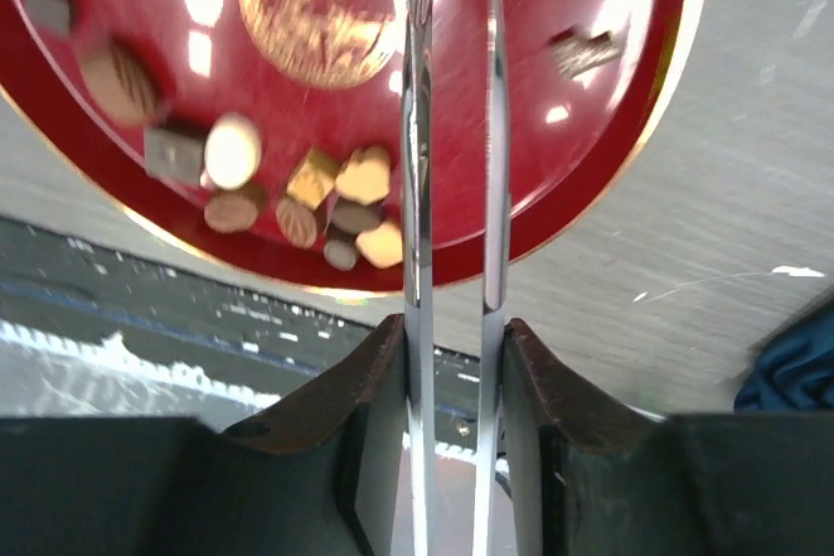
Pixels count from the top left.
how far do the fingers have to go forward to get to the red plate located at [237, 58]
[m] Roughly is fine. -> 0.15 meters more.
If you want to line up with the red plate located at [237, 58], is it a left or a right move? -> Left, judging by the image.
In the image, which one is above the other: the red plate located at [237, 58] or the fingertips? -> The red plate located at [237, 58] appears above the fingertips in the image.
